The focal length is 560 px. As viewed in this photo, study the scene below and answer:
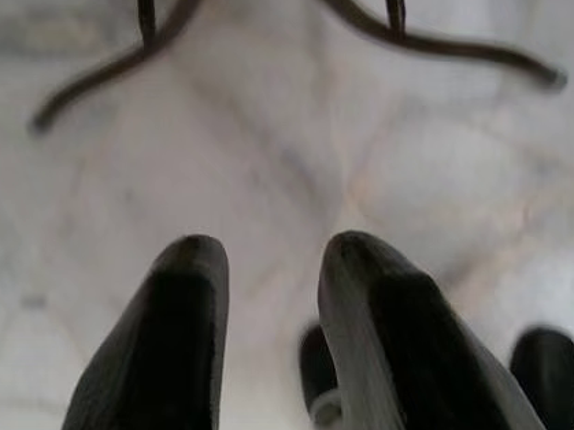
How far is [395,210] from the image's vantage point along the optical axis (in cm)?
66.3

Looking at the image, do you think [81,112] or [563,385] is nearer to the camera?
[563,385]

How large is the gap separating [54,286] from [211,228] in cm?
20.8

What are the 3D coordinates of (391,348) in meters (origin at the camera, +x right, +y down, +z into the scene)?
(0.012, 0.015, 0.066)

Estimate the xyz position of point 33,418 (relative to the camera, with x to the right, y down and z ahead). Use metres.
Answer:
(-0.304, 0.245, 0.644)

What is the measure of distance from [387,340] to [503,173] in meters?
0.64

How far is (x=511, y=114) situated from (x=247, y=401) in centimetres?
45.0

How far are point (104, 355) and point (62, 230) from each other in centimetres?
65.7

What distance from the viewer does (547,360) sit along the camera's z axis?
0.62 m

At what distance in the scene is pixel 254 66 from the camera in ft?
2.27

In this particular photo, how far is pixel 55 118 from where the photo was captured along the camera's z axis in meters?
0.71

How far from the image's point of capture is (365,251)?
87mm

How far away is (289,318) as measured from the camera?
0.65 m

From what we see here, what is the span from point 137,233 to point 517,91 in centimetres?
47.7

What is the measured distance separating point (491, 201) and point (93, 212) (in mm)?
470

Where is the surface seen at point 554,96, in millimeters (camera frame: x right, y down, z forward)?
(305, -136, 672)

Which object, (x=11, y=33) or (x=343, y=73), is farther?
(x=11, y=33)

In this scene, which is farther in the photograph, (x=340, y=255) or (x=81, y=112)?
(x=81, y=112)

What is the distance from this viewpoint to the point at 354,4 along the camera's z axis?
467 mm

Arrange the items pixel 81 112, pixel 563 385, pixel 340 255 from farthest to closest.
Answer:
1. pixel 81 112
2. pixel 563 385
3. pixel 340 255

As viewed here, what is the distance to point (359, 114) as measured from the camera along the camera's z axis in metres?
0.68

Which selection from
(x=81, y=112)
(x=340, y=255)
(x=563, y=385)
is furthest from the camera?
(x=81, y=112)

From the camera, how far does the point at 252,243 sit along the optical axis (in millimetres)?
665
